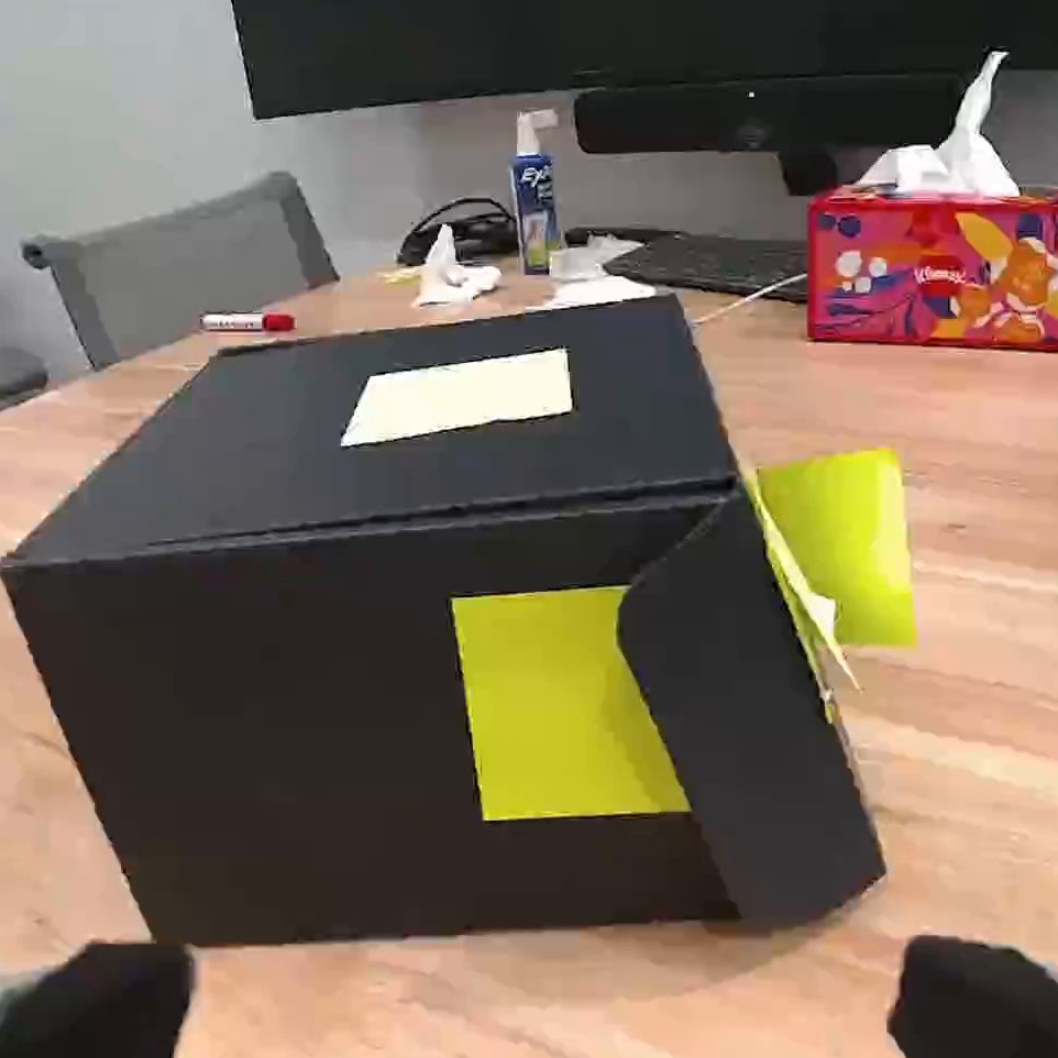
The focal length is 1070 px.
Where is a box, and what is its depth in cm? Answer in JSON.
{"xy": [409, 630], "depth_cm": 30.1}
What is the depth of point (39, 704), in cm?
53.0
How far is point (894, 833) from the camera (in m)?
0.389
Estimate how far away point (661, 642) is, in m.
0.270
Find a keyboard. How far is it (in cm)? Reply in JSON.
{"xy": [683, 259], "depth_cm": 122.2}
